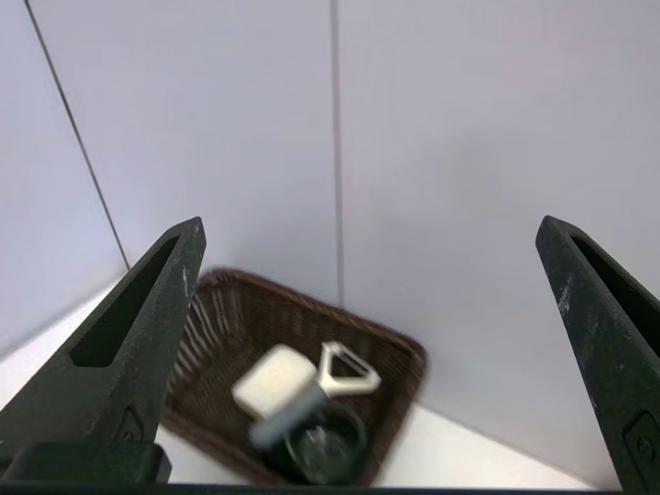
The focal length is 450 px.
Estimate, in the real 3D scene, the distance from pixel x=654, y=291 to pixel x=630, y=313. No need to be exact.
28 cm.

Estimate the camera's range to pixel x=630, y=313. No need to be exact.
9 cm.

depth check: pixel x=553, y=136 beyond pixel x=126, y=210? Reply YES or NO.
NO.

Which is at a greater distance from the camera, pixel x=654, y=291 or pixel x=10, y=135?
Pixel x=10, y=135.

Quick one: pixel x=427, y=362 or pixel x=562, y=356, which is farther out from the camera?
Pixel x=427, y=362.

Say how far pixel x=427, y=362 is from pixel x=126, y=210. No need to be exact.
47 cm.

